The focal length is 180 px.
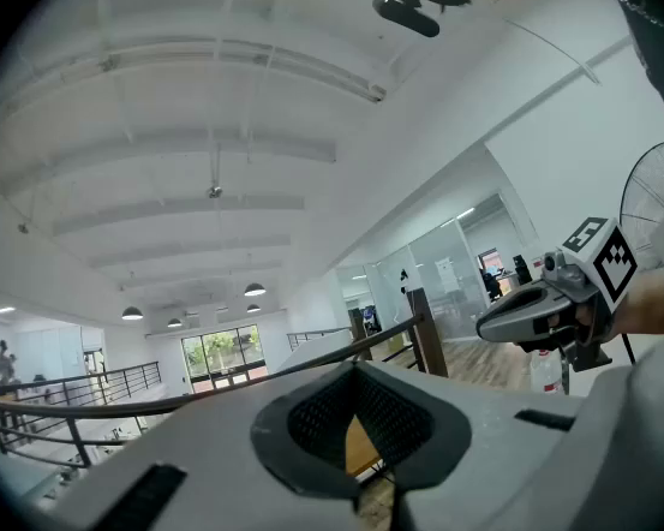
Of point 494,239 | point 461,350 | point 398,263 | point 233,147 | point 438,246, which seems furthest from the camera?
point 494,239

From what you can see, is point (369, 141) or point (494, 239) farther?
point (494, 239)

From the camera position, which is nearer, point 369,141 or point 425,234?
point 369,141

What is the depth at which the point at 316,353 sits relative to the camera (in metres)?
2.618

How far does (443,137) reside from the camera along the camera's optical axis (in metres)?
1.305

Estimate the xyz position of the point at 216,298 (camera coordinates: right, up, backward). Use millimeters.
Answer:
(-4541, -1252, -6508)

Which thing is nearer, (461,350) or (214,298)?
(461,350)

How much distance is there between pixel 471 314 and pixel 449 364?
1.251 m

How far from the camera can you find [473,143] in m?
1.079

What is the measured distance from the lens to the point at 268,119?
2.029 meters

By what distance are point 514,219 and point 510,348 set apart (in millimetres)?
2194

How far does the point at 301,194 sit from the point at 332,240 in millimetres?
1418

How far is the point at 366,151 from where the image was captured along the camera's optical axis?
2.220 metres

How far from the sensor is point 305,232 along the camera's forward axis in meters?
4.273

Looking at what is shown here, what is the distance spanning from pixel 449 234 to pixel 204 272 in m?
6.880

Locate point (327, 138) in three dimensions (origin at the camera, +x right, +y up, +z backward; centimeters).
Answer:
(-10.8, 199.5, -254.9)

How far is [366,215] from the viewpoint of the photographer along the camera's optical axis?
237.1cm

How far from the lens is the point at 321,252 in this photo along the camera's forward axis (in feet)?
11.955

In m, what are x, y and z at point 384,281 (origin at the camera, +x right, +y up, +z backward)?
(1.508, -0.462, -5.011)

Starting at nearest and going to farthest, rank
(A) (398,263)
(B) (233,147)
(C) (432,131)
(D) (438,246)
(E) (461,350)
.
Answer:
(C) (432,131)
(B) (233,147)
(E) (461,350)
(D) (438,246)
(A) (398,263)

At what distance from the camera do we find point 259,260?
598.3 cm

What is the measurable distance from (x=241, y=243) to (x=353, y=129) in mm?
3947

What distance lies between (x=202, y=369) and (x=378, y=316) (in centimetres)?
729.0
